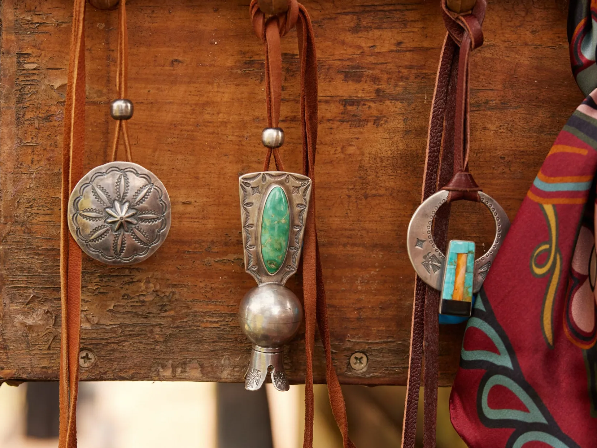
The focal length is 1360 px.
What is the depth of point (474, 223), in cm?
69.8
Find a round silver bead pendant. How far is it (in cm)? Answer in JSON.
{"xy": [119, 213], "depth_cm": 65.2}
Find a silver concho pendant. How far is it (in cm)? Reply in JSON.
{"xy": [271, 268], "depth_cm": 66.1}
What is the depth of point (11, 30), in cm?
68.7
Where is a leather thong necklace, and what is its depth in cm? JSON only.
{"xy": [432, 302], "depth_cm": 67.2}
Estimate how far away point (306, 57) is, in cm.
67.0
